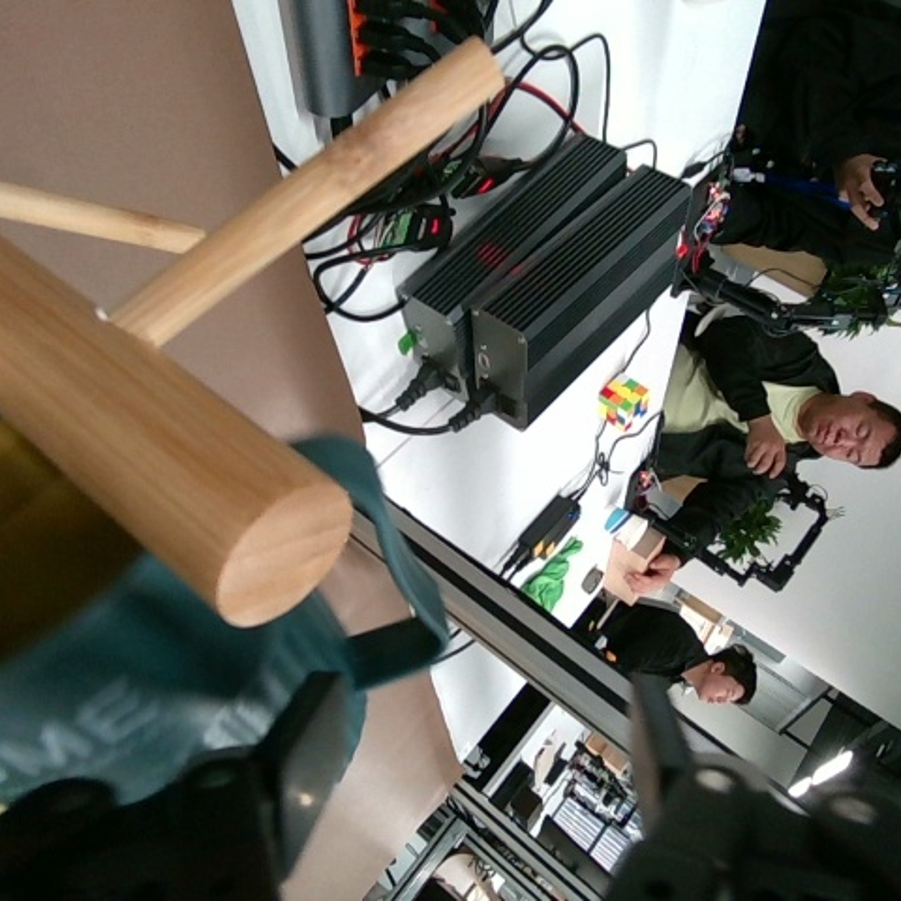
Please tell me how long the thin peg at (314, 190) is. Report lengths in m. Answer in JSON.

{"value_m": 0.08}

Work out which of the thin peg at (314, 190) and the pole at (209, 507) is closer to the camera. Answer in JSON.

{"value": "pole"}

